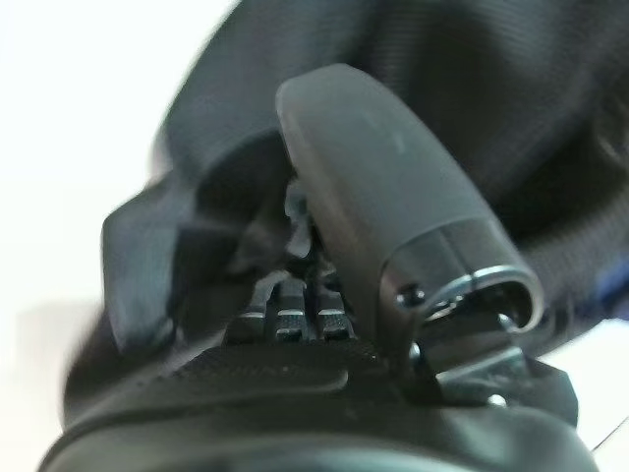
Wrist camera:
Does the gap between the lens and the point at column 440, row 80 exceed 83 mm?
Yep
Is the point at column 257, row 59 or is the point at column 478, row 383 the farther one from the camera?
The point at column 257, row 59
How far back from the lens is the point at column 217, row 97? No need to be exact.
115 mm
For this image, determine the depth of the point at column 257, row 70. No need to be exact.
113 mm
Checking: how far is the point at column 188, row 173 from my camera right now? No need to be exact.
123 mm
How far are the point at column 440, row 80 and the point at column 478, row 383 from each other? No need to be exact.
113 mm
Distance from the point at column 217, row 97 to the point at column 188, row 173? No need to be exact.
32 mm
